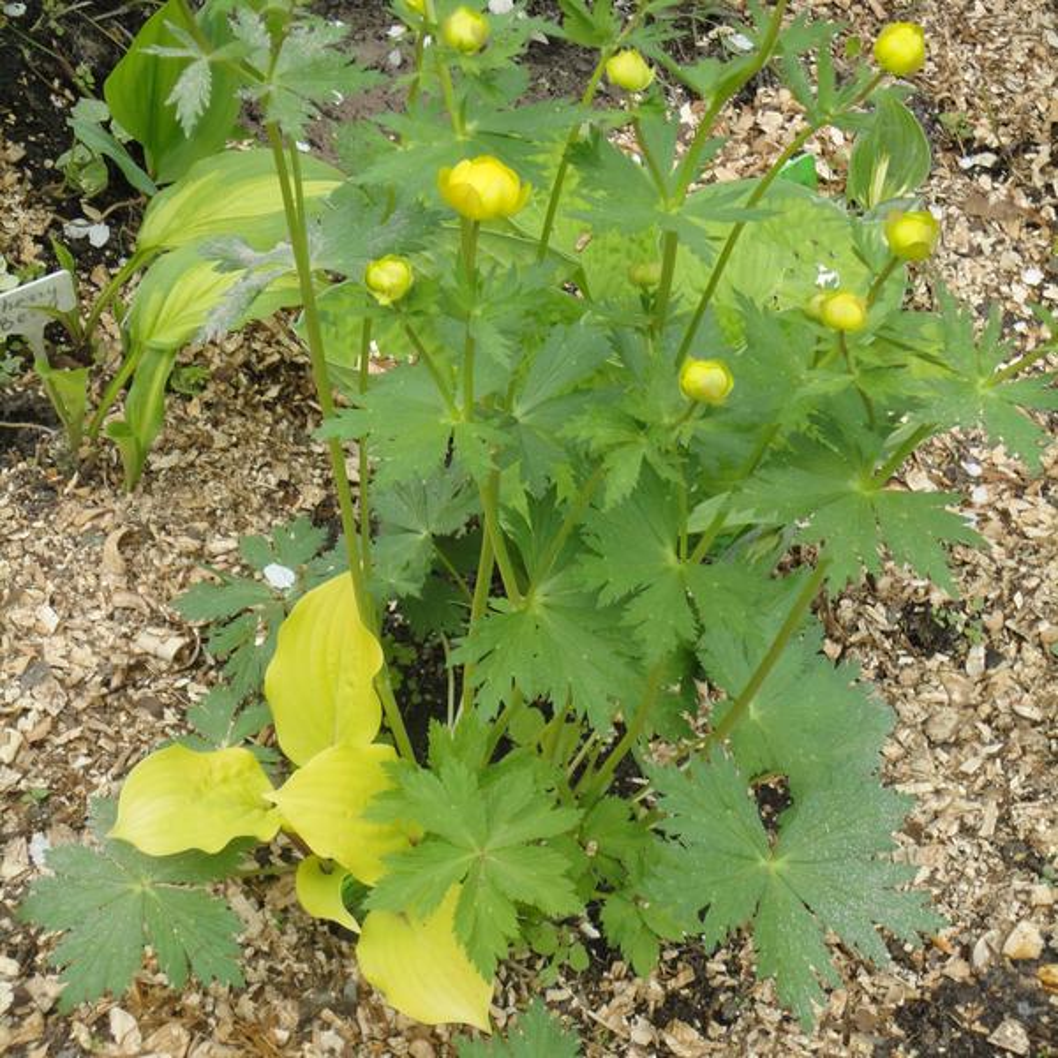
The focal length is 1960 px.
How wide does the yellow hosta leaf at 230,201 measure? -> The real width of the yellow hosta leaf at 230,201 is roughly 66 millimeters.
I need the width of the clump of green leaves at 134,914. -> For the clump of green leaves at 134,914, the width is 103 millimeters.
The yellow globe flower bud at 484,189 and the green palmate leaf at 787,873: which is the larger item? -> Between the yellow globe flower bud at 484,189 and the green palmate leaf at 787,873, the one that would be longer end to end is the green palmate leaf.
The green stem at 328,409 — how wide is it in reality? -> A grasp on the green stem at 328,409 requires a jaw opening of about 6 millimeters.
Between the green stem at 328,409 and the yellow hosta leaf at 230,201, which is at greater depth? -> When the green stem at 328,409 and the yellow hosta leaf at 230,201 are compared by camera distance, the farther is the yellow hosta leaf.
